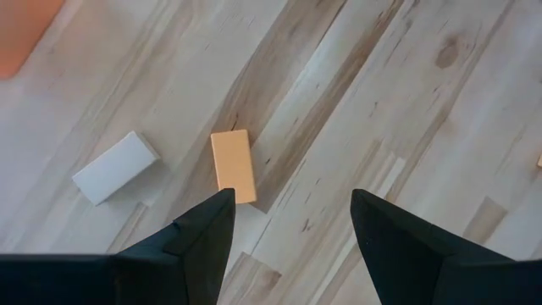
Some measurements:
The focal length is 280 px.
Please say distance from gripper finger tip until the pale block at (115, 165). 173 mm
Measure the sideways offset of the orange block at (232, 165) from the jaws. 43 mm to the left
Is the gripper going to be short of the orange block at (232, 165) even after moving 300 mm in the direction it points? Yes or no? no
